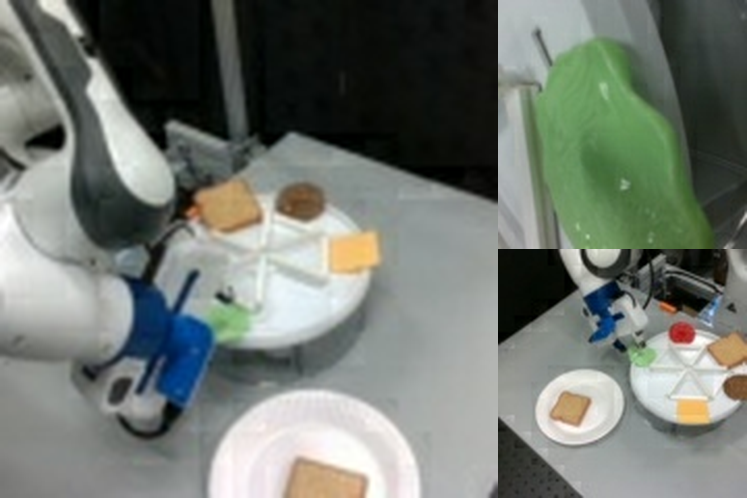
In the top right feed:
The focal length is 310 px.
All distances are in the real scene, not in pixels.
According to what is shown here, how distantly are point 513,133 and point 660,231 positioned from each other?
0.07 meters

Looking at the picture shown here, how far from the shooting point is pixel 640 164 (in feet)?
0.20

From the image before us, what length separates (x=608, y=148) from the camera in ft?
0.23

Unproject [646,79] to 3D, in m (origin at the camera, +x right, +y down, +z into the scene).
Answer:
(0.003, -0.013, 0.077)

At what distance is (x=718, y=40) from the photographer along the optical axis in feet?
0.49

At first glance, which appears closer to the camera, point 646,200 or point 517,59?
point 646,200

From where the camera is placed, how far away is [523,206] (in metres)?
0.12

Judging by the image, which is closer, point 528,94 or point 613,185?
point 613,185

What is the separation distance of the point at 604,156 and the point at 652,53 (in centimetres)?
2.8

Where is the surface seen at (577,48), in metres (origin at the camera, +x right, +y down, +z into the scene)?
(-0.013, -0.020, 0.073)

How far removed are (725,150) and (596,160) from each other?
0.10m

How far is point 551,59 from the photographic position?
0.10m

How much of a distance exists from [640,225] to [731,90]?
104 mm

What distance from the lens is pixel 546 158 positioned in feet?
0.34

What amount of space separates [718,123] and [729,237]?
0.06 m

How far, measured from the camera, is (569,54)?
7.6 centimetres

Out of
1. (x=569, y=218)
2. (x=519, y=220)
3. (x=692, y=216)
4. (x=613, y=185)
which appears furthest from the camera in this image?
(x=519, y=220)

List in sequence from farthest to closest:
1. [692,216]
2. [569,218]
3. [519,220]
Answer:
[519,220]
[569,218]
[692,216]

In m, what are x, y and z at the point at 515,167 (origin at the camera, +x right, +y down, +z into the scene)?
(-0.049, 0.014, 0.132)

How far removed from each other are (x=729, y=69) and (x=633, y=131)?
0.342ft

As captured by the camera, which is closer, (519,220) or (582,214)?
(582,214)

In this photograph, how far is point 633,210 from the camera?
0.223 ft

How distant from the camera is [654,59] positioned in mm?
78
